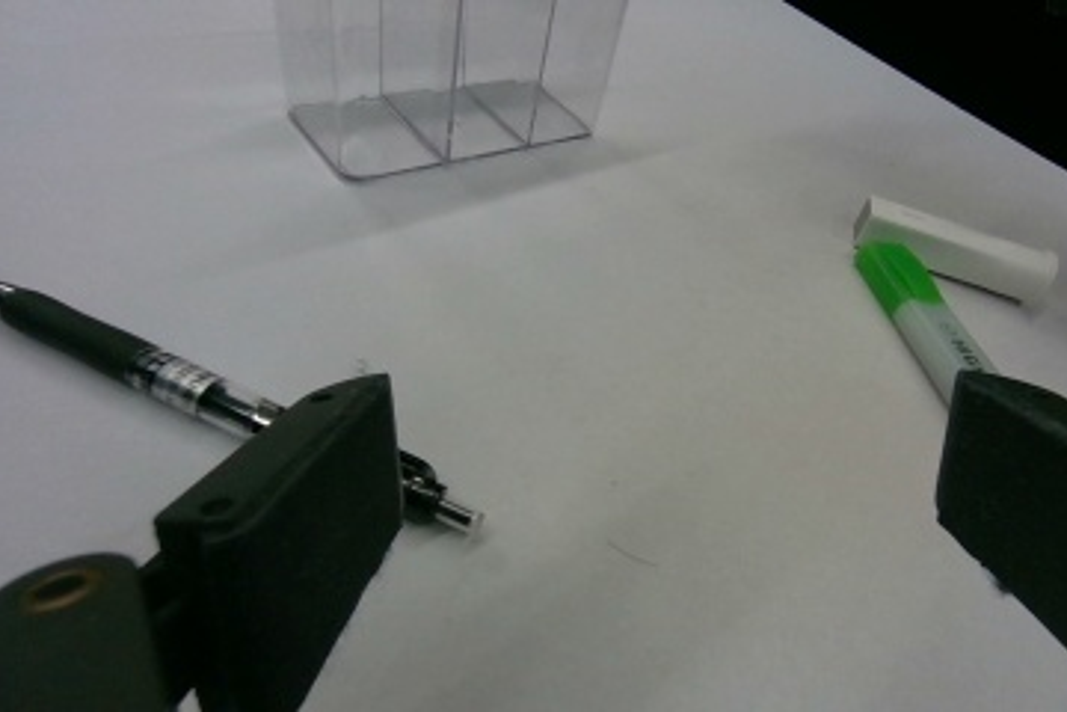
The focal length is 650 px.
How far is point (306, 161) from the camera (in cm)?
24.8
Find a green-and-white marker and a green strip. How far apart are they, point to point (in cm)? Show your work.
Green-and-white marker: pixel (943, 348), depth: about 24.9 cm
Green strip: pixel (887, 262), depth: about 28.1 cm
Offset in the image plane: about 3.9 cm
Depth offset = 28.1 - 24.9 = 3.2 cm
Total distance = sqrt(offset in the image plane^2 + depth offset^2) = sqrt(3.9^2 + 3.2^2) = 5.0 cm
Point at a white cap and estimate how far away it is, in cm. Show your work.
Pixel: (961, 253)
Edges: (858, 217), (1049, 281)
Span in pixels = sqrt((1049 - 858)^2 + (281 - 217)^2) = 201 px
Real span: about 9.2 cm
Depth = focal length * real span / span in pixels = 650 * 9.2 / 201 = 29.8 cm
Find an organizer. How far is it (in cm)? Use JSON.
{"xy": [428, 81], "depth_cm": 23.4}
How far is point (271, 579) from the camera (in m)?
0.06
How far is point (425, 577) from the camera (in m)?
0.15
